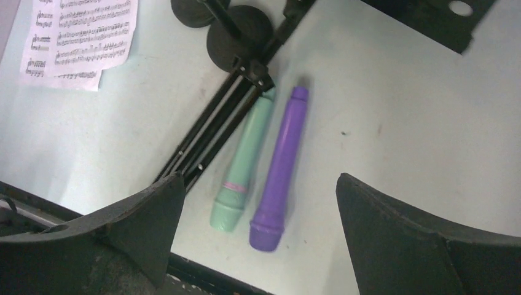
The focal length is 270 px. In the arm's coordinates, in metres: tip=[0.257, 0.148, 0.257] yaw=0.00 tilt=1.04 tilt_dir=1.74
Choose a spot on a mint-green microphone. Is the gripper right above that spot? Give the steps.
Mint-green microphone: at (230, 200)
Going straight down, the gripper lands at: (306, 179)
Gap right in the picture: about -0.101 m
Gap up in the picture: about -0.028 m
Picture right, in the arm's axes = (cos(yaw), sin(yaw)) = (cos(0.00), sin(0.00)) = (1.000, 0.000)
Picture up, in the arm's axes = (-sin(yaw), cos(yaw)) = (0.000, 1.000)
Move = gap right * picture right + gap up * picture up = -0.101 * (1.000, 0.000) + (-0.028) * (0.000, 1.000) = (-0.101, -0.028) m
Goal = tip + move = (0.257, 0.148) + (-0.101, -0.028) = (0.156, 0.120) m
Distance to move = sqrt((-0.101)^2 + (-0.028)^2) = 0.105 m
Lined up (within 0.02 m)? 0.105 >= 0.02, so no
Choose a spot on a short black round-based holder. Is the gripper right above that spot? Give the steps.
Short black round-based holder: at (225, 46)
Going straight down, the gripper lands at: (306, 179)
Gap right in the picture: about -0.122 m
Gap up in the picture: about 0.211 m
Picture right, in the arm's axes = (cos(yaw), sin(yaw)) = (cos(0.00), sin(0.00)) = (1.000, 0.000)
Picture up, in the arm's axes = (-sin(yaw), cos(yaw)) = (0.000, 1.000)
Move = gap right * picture right + gap up * picture up = -0.122 * (1.000, 0.000) + 0.211 * (0.000, 1.000) = (-0.122, 0.211) m
Goal = tip + move = (0.257, 0.148) + (-0.122, 0.211) = (0.135, 0.359) m
Distance to move = sqrt((-0.122)^2 + 0.211^2) = 0.244 m
Lined up (within 0.02 m)? 0.244 >= 0.02, so no
